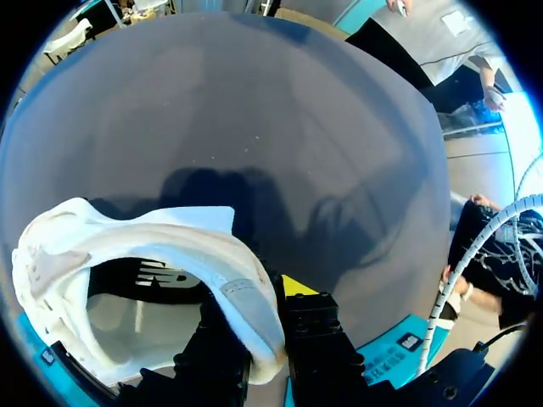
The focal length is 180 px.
Which one is more distant from the lens: point 338,278 or point 154,100? Answer in a sentence.
Point 338,278 is further.
is point 200,89 further away than 40 cm from cam
No.
How far does the camera sit from point 297,229? (in centimetres) Tell me briefly.
Maybe 20.0 cm.
